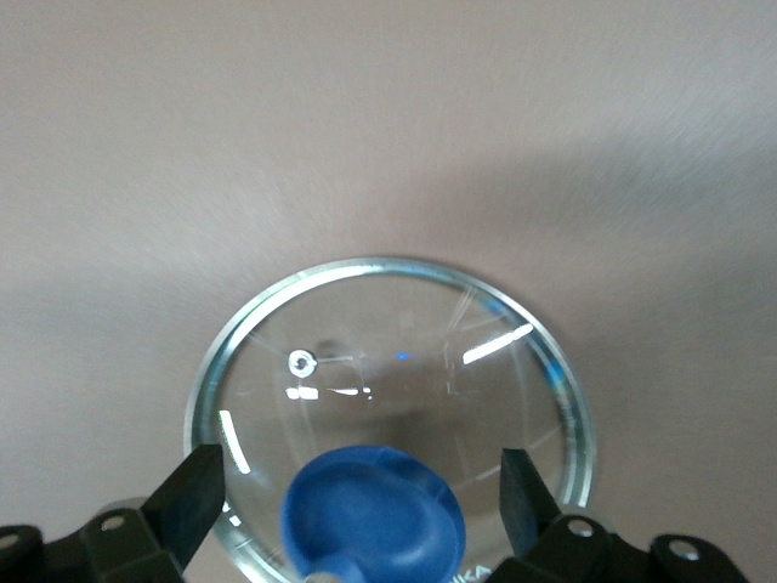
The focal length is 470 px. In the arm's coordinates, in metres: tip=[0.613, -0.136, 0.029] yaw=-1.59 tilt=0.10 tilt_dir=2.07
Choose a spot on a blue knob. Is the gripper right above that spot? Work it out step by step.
Blue knob: at (370, 515)
Spot straight below the gripper: (362, 474)
Offset right in the image: about 0.005 m
Offset up in the image: about -0.008 m
Image right, in the arm's axes = (cos(yaw), sin(yaw)) = (cos(-1.59), sin(-1.59)) = (-0.019, -1.000)
Image up, in the arm's axes = (-sin(yaw), cos(yaw)) = (1.000, -0.019)
Move = offset right * image right + offset up * image up = 0.005 * (-0.019, -1.000) + (-0.008) * (1.000, -0.019) = (-0.008, -0.005) m
Goal = tip + move = (0.613, -0.136) + (-0.008, -0.005) = (0.605, -0.141) m
Distance to move = sqrt((-0.008)^2 + (-0.005)^2) = 0.009 m
Lined up (within 0.02 m)? 0.009 < 0.02, so yes
